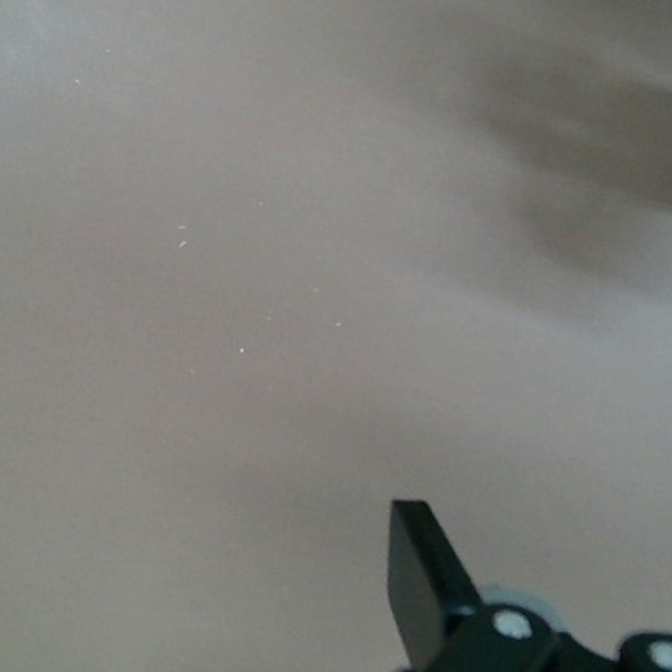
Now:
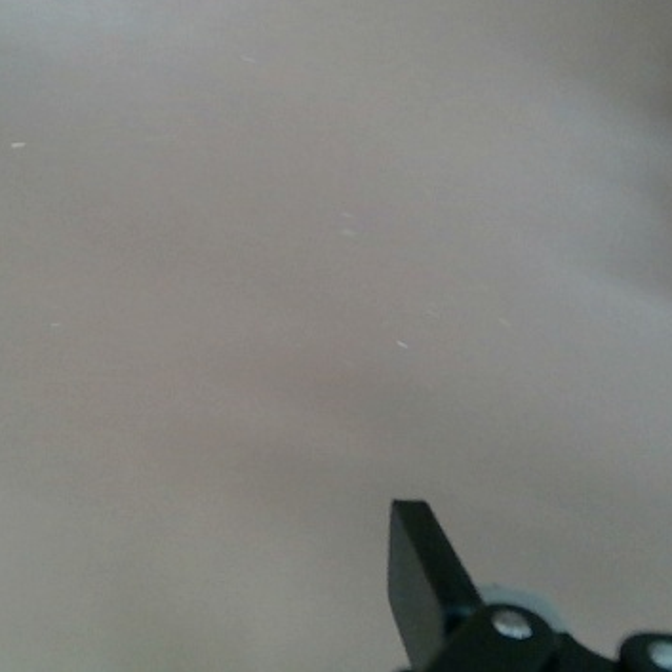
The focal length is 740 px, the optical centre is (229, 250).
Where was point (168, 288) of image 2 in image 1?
[10, 306]
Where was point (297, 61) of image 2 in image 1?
[125, 83]
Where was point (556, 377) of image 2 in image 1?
[392, 379]
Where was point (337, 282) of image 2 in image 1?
[175, 294]
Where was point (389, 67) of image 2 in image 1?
[212, 86]
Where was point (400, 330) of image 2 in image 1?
[239, 339]
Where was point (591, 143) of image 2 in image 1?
[408, 153]
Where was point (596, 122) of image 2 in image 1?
[411, 133]
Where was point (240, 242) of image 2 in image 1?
[79, 259]
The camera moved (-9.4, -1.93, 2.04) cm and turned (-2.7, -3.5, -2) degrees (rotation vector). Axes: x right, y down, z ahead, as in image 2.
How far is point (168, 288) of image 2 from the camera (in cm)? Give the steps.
In image 1: (10, 306)
Lens distortion: small
Without the rotation = (10, 306) rotated by (2.7, 3.5, 2) degrees = (58, 264)
Disparity in x = 58 - 168 = -110 px
Pixels from centre = 58 - 229 = -171 px
Depth = (focal length * move right - pixels from centre * move ahead) / disparity = (740 * (-9.4) - (-171) * 2.04) / (-110) = (-6956 - (-348.84)) / (-110) = -6607.16 / (-110) = 60.1 cm
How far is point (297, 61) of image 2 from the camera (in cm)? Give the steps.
In image 1: (125, 83)
Lens distortion: small
Without the rotation = (125, 83) rotated by (2.7, 3.5, 2) degrees = (176, 44)
Disparity in x = 176 - 297 = -121 px
Pixels from centre = 176 - 229 = -53 px
Depth = (focal length * move right - pixels from centre * move ahead) / disparity = (740 * (-9.4) - (-53) * 2.04) / (-121) = (-6956 - (-108.12)) / (-121) = -6847.88 / (-121) = 56.6 cm
